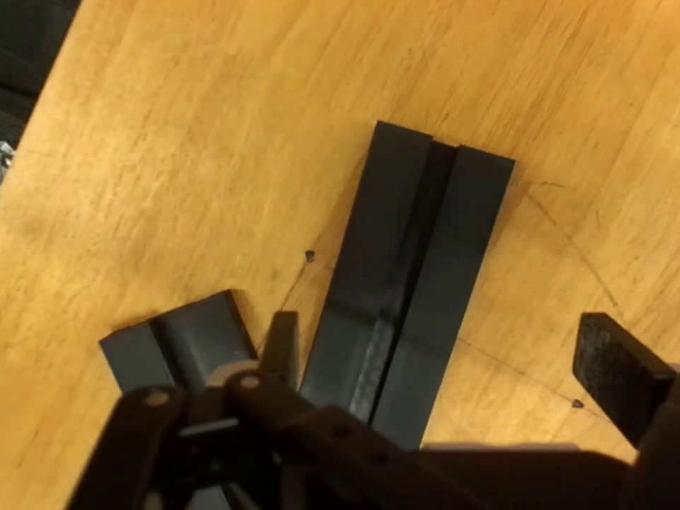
Question: What's the 3D distance the grooved black bar @ x=414, y=268 to pixel x=446, y=168, in cm? Roughly is fine.
Answer: 5 cm

Question: How far from the camera would you say the grooved black bar @ x=414, y=268 is, in cm? Roughly is fine.
Answer: 24 cm

Question: Can you tell how far pixel x=269, y=300 is from the camera, in cm? Roughly is fine.
Answer: 25 cm

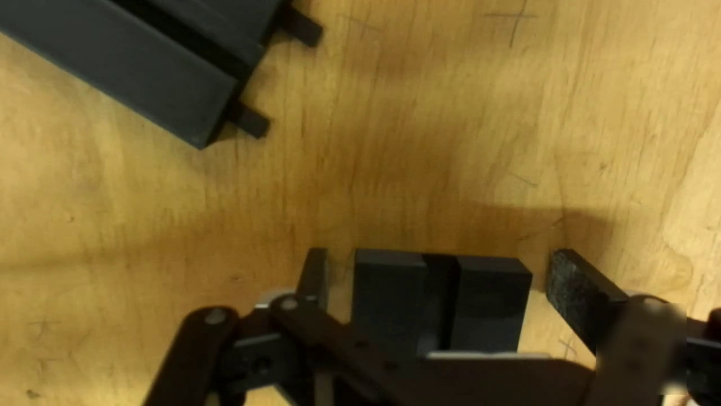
Question: What's the 3D distance pixel x=368, y=369 to pixel x=338, y=304, in cm? Roughly is fine.
Answer: 8 cm

Question: How far from the camera would you say the counter @ x=422, y=170 is, in cm? Roughly is fine.
Answer: 15 cm

Question: Can you tell how far pixel x=614, y=363 is from the camera, in cm? Roughly is fine.
Answer: 9 cm

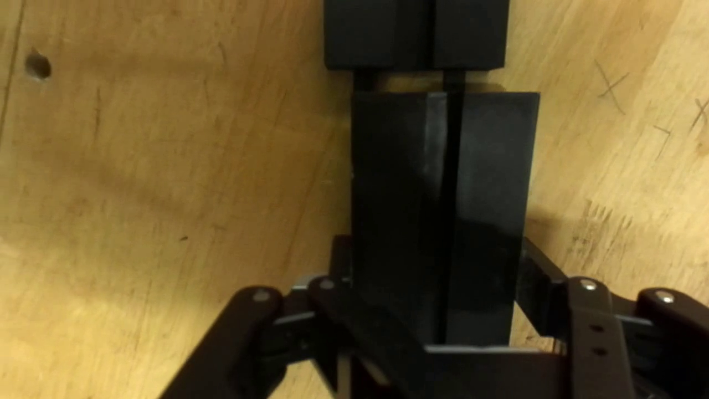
Question: What's the 3D distance the grooved black bar @ x=401, y=210 to pixel x=503, y=104, in cm? Roughly is fine.
Answer: 5 cm

Question: How far from the camera would you say pixel x=106, y=139 is, in cm? Roughly is fine.
Answer: 16 cm

Question: Can you tell how far the grooved black bar @ x=401, y=210 is from the camera, in cm? Roughly is fine.
Answer: 14 cm

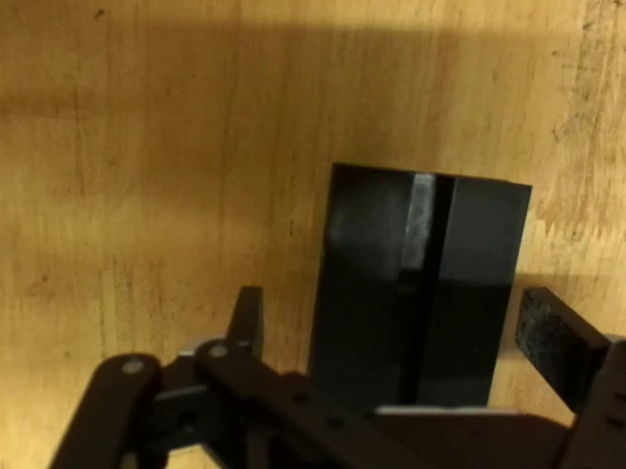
Question: What's the 3D distance pixel x=409, y=190 to pixel x=390, y=279, in cm? Roughly is fine.
Answer: 3 cm

Question: How far from the camera would you say pixel x=451, y=287 is, in cm? Roughly is fine.
Answer: 16 cm

Question: Can you tell how far the matte-black rectangular bar @ x=379, y=286 is from the camera, in cm? Roughly is fine.
Answer: 16 cm

